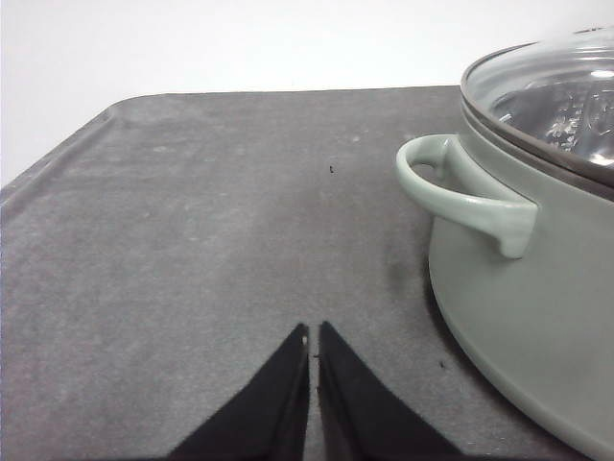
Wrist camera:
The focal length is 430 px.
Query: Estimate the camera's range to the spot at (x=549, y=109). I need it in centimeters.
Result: Roughly 28.4 cm from the viewpoint.
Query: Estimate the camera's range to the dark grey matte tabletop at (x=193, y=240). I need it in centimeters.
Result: Roughly 37.3 cm from the viewpoint.
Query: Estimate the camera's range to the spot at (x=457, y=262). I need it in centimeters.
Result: Roughly 22.6 cm from the viewpoint.
